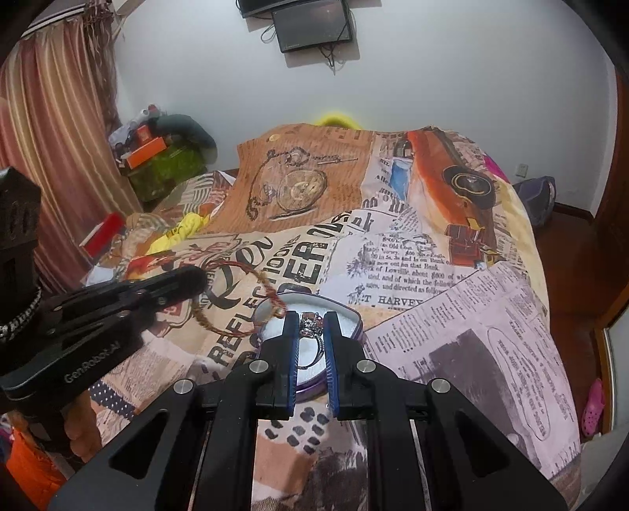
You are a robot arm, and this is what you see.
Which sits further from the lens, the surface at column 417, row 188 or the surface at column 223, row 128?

The surface at column 223, row 128

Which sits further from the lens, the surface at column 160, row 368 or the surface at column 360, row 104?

The surface at column 360, row 104

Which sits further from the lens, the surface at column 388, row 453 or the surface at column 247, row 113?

The surface at column 247, row 113

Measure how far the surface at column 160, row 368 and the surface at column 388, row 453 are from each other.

Around 10.6 in

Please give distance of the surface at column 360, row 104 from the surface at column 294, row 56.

Around 18.6 in

